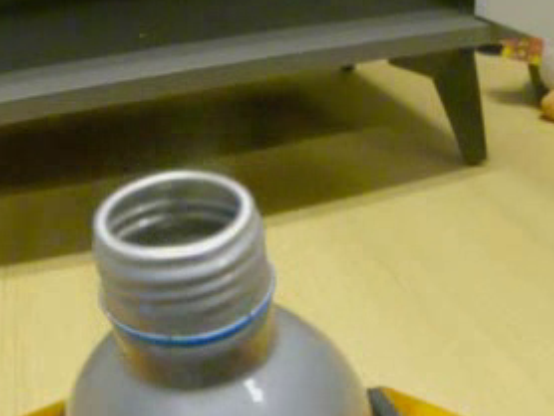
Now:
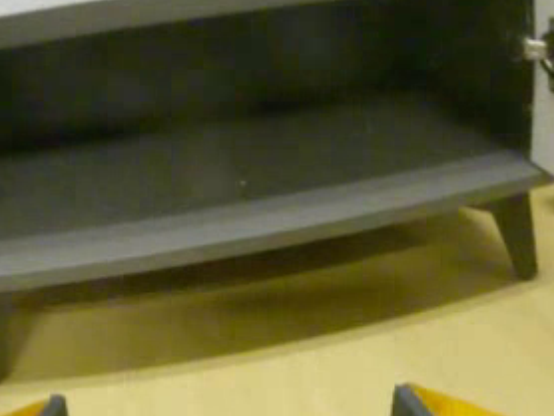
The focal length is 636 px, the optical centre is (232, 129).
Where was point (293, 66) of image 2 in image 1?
out of view
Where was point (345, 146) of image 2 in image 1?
[262, 6]
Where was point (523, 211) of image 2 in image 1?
[469, 96]
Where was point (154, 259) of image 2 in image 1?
[26, 108]
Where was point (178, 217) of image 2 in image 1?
[61, 68]
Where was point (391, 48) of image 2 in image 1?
out of view
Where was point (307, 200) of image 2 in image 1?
[214, 48]
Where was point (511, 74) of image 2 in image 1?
out of view
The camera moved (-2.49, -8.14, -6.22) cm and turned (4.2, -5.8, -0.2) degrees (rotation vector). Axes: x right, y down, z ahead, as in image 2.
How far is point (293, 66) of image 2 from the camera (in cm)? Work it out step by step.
Match in image 1: out of view, so can't triangulate
Estimated depth ≈ 63.6 cm
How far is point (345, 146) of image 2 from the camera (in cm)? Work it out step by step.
Match in image 1: (262, 6)
Lens distortion: too large to triangulate
Estimated depth ≈ 50.7 cm
